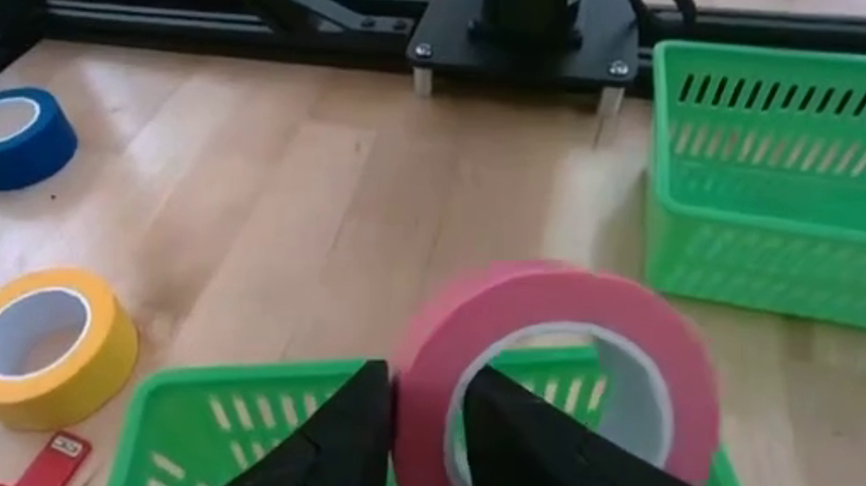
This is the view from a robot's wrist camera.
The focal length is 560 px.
If the camera image were accidentally flipped horizontally twice, which side of the gripper would the yellow tape located at column 55, row 302 be on, left or right?
Options: left | right
Answer:
left
Suppose the picture is mirrored top-to-bottom. Is the pink tape roll located at column 522, row 300 then to the left or right of the yellow tape located at column 55, row 302?
Options: left | right
Answer:
right
